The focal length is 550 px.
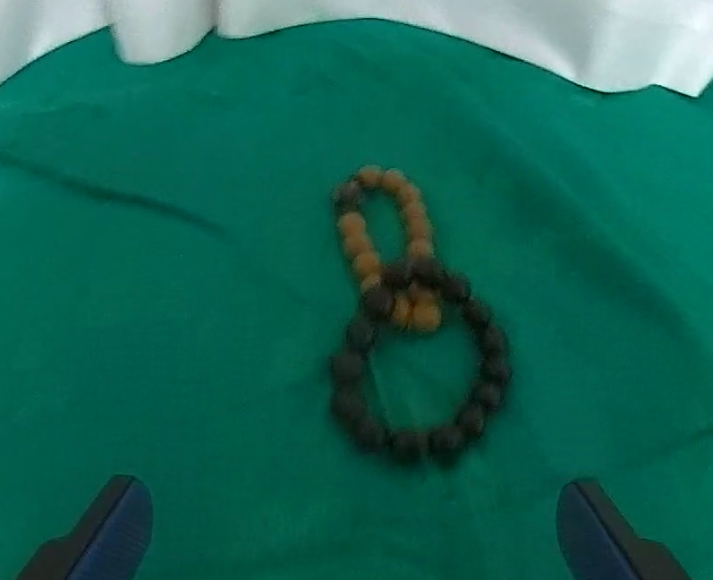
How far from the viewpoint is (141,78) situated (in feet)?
0.96

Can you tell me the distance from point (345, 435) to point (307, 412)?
0.60 inches

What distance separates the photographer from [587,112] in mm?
342

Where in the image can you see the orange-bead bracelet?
(383, 242)

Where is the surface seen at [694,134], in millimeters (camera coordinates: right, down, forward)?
(266, -127, 363)

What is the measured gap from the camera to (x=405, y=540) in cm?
15.8

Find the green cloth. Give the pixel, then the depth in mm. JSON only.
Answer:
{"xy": [106, 456], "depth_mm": 160}

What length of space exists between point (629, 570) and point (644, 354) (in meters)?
0.16

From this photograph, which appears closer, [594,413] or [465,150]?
[594,413]

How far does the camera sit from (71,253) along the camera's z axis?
209 millimetres

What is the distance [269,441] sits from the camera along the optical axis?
6.81 inches

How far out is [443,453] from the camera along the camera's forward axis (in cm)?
17.8

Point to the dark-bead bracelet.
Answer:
(428, 367)

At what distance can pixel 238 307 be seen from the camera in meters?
0.20

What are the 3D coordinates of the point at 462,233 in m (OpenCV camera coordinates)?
(0.048, -0.026, 0.243)

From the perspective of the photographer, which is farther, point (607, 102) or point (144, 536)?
point (607, 102)

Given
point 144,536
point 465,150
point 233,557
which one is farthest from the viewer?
point 465,150

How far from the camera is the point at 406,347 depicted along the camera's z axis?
203mm

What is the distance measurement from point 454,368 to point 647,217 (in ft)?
0.53

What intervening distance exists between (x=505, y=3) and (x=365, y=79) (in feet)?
0.46
